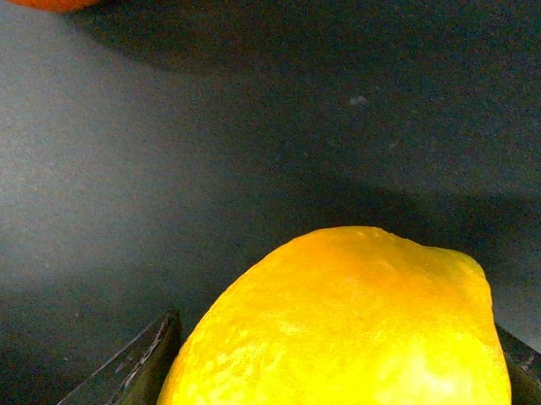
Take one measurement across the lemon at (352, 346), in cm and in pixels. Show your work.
Actual span ≈ 5.9 cm
Edge pixels: (183, 346), (500, 346)
Span in the image = 500 - 183 = 317 px
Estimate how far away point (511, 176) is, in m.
0.11
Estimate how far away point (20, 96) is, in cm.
13.4
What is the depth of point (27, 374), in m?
0.13
